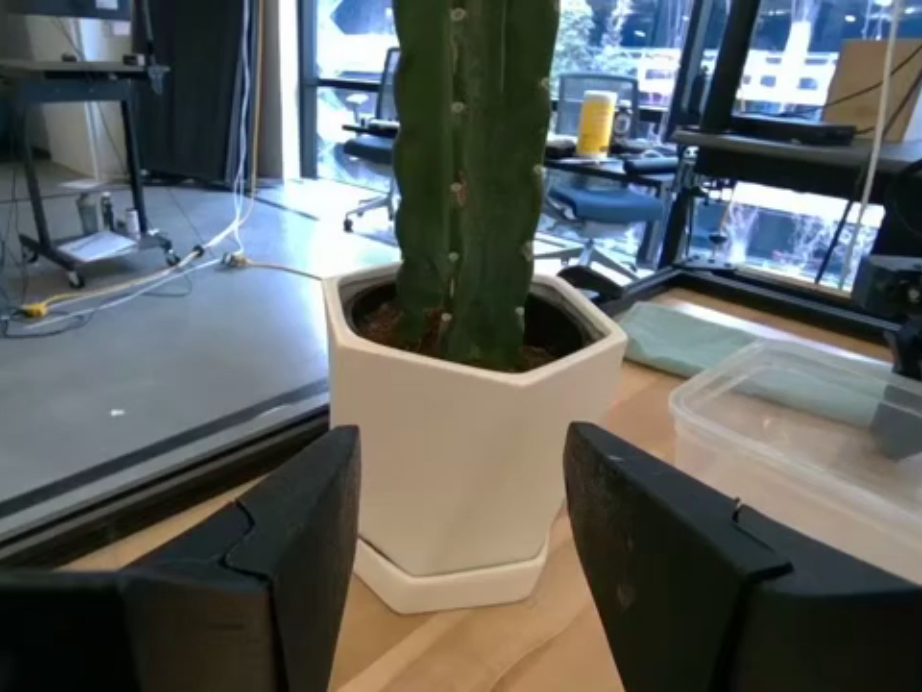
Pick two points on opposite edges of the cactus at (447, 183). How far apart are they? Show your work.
Real size ~ 5.9 cm
Endpoints: (396, 183), (540, 184)
Size in pixels = sqrt((540 - 396)**2 + (184 - 183)**2) = 144 px
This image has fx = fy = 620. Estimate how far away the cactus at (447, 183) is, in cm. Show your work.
Depth = focal length * real size / size in pixels = 620 * 5.9 / 144 = 25.4 cm
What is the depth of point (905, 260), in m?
0.433
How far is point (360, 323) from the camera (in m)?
0.308
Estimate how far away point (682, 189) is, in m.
1.166
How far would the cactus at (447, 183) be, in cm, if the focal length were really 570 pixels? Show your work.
Depth = focal length * real size / size in pixels = 570 * 5.9 / 144 = 23.4 cm
